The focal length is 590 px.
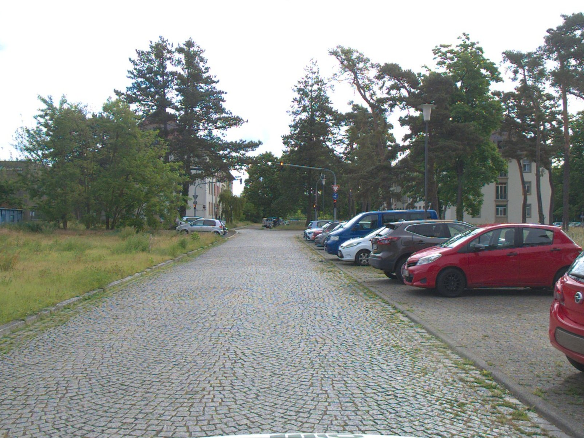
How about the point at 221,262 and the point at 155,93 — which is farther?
the point at 155,93

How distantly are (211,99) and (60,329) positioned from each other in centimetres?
6038

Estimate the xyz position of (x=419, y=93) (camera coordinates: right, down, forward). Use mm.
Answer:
(10327, -9666, 47785)

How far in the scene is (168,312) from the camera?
388 inches

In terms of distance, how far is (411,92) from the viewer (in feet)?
163

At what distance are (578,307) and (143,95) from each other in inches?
2436

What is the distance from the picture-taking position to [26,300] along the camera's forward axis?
10.2 meters

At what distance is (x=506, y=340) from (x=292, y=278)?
8109 mm

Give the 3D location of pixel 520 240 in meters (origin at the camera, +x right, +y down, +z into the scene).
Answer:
(4.86, 0.44, 12.60)

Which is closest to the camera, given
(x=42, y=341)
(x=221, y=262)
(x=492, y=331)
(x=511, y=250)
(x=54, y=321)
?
(x=42, y=341)

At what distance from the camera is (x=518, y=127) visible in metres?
79.8

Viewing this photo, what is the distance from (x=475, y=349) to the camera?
7463 millimetres

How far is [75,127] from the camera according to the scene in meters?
42.6

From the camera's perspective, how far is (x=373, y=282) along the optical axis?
608 inches

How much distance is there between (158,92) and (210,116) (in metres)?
6.44

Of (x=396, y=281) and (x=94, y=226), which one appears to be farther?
(x=94, y=226)

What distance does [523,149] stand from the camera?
78.4 metres

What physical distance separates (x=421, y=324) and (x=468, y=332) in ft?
3.05

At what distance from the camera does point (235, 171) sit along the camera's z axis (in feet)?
211

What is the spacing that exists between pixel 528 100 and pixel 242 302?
7221 cm

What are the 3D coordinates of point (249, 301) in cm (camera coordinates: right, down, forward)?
(-81, 149, 1119)

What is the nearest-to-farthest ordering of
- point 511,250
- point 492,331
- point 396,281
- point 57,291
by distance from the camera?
point 492,331 → point 57,291 → point 511,250 → point 396,281

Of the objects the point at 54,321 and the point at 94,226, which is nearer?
the point at 54,321
